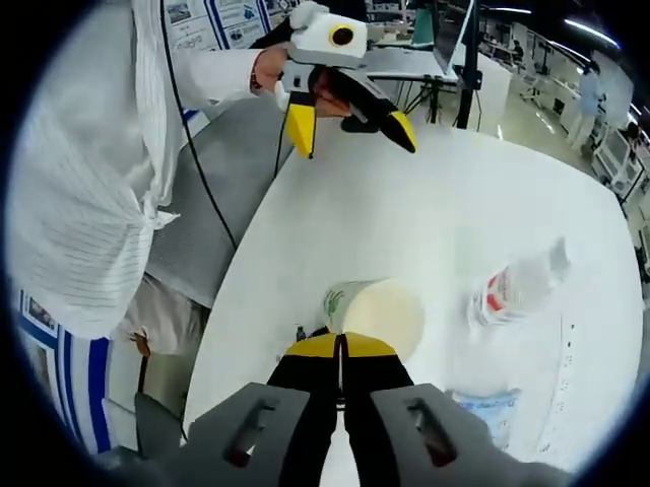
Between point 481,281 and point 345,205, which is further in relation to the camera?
point 345,205

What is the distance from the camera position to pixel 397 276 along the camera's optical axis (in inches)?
10.87

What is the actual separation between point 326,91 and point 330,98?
0.034 feet

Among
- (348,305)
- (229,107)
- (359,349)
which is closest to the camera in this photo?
(359,349)

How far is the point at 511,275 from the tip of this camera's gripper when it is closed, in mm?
147

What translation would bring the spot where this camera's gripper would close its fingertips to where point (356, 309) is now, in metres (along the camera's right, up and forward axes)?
(0.001, 0.010, -0.001)

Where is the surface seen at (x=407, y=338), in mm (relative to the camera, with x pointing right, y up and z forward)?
(50, -71, 132)

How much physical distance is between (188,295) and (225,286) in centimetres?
6.8

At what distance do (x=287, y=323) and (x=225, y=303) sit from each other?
10.9 centimetres

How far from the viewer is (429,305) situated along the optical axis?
24.8 centimetres

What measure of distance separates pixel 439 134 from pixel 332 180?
294 millimetres

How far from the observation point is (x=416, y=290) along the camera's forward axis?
0.261 m

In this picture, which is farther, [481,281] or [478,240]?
[478,240]

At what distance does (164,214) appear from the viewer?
197mm

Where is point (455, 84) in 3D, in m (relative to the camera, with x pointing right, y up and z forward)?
(0.260, 0.333, 0.326)

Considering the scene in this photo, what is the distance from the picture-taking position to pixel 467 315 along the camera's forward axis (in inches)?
9.04

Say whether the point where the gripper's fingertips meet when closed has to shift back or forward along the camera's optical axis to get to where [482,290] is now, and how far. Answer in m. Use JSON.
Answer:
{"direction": "forward", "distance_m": 0.074}

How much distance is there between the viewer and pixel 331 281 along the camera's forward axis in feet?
0.941

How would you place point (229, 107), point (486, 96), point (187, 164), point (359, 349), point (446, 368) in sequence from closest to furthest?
point (359, 349)
point (446, 368)
point (187, 164)
point (229, 107)
point (486, 96)

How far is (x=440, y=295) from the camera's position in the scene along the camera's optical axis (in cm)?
25.2

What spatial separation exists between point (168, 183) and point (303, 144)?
0.652 ft

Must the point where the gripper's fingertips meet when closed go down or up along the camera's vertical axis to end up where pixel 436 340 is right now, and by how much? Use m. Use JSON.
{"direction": "down", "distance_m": 0.073}

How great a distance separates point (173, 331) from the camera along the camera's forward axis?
0.811 ft

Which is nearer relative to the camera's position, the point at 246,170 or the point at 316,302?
the point at 316,302

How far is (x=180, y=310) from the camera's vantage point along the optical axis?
0.883 feet

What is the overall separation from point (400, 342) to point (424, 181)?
1.013 feet

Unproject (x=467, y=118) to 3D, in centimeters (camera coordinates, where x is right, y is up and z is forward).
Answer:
(40.5, 36.6, 49.6)
